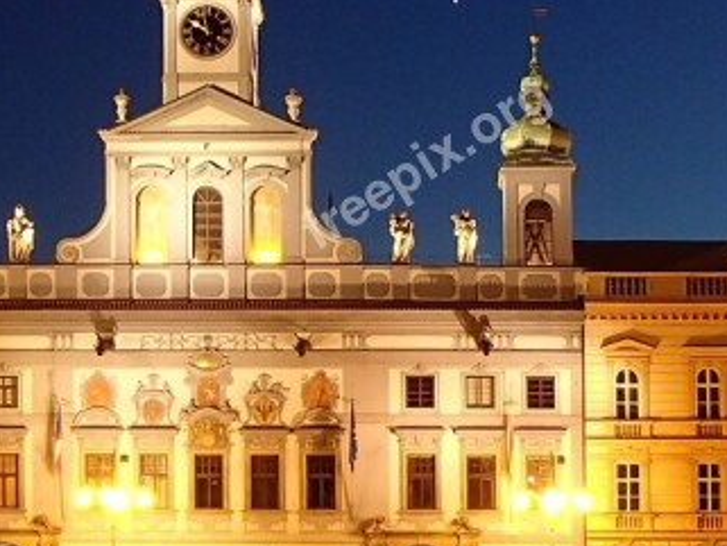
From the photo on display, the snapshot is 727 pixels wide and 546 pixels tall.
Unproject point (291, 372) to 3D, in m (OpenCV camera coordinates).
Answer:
(-2.13, 2.93, 74.49)

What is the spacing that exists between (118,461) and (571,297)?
555 inches

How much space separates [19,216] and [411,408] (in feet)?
43.0

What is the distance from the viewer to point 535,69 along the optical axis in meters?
79.4

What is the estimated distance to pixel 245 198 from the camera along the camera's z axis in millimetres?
74736

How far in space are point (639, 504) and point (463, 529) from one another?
536 centimetres

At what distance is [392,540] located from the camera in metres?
73.8

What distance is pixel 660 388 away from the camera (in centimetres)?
7446

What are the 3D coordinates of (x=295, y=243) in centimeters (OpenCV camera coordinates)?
(-201, -87, 7500)

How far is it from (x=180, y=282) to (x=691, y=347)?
49.9ft

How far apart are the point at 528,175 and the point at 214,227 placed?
379 inches

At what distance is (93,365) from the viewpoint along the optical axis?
74.3 m

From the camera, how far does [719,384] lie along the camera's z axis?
2928 inches

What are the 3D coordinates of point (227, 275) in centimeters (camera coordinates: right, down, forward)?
(-398, 6, 7435)

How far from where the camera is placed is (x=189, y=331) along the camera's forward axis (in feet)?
244

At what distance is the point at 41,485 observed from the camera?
74009 mm

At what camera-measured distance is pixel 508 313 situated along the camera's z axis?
73966mm

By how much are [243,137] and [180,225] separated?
3.22m
